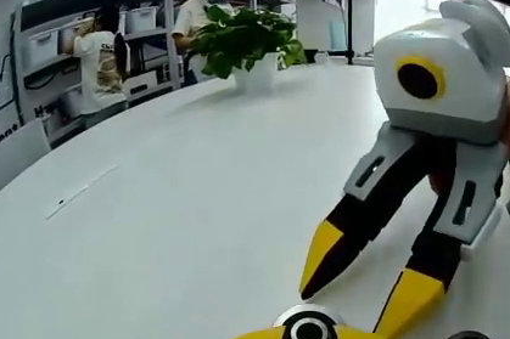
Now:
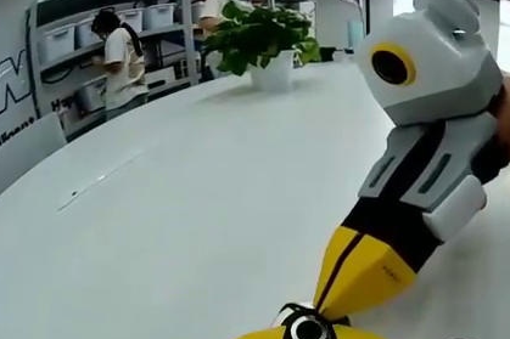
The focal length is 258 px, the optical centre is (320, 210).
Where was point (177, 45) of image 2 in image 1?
[159, 49]
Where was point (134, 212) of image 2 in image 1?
[125, 219]
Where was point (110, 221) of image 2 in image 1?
[100, 229]
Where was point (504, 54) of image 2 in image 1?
hidden
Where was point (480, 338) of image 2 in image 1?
[485, 329]
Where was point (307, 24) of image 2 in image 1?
[291, 27]
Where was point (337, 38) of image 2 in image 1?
[319, 39]
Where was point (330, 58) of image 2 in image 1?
[312, 60]
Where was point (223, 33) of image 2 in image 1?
[207, 36]
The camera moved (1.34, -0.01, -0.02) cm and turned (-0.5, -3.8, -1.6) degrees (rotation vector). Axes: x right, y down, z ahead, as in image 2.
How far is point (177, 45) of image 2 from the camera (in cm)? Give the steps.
In image 1: (159, 49)
Lens distortion: too large to triangulate
Depth ≈ 203.9 cm
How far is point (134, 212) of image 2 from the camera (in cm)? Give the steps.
In image 1: (125, 219)
Lens distortion: too large to triangulate
Depth ≈ 23.7 cm
